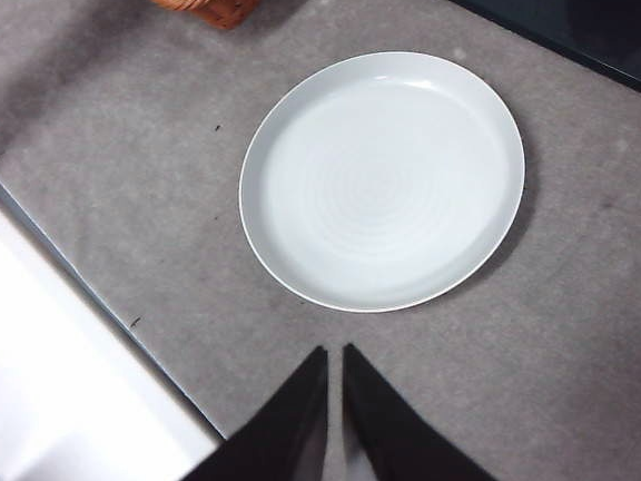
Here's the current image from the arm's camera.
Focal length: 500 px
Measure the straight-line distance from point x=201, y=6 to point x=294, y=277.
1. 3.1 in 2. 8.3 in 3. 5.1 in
2.
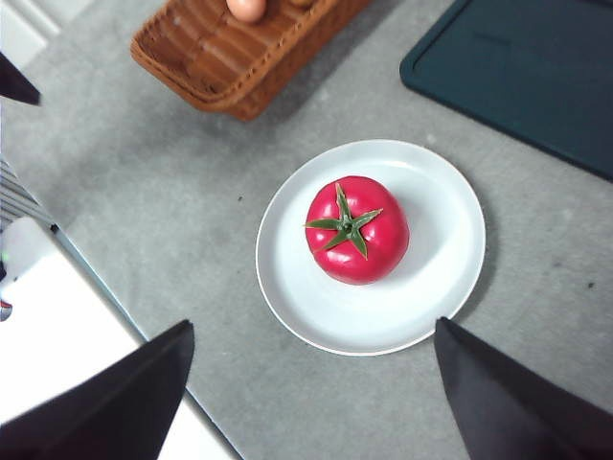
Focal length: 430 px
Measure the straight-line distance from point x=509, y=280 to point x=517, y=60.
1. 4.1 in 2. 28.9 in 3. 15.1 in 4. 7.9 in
4.
